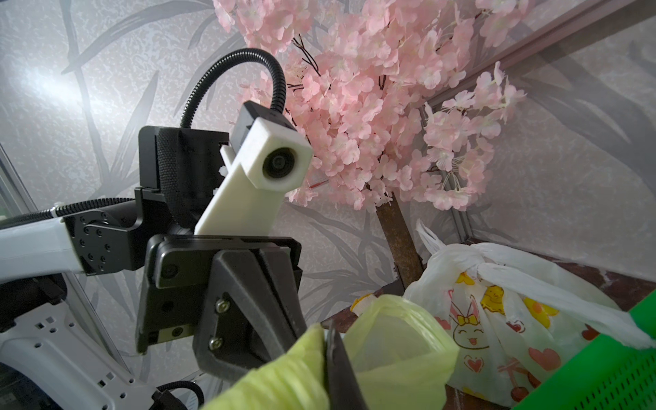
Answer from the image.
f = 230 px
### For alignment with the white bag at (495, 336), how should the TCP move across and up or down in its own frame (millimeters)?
Move the gripper 222 millimeters to the right and 182 millimeters down.

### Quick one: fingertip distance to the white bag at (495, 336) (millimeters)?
Looks like 316 millimeters.

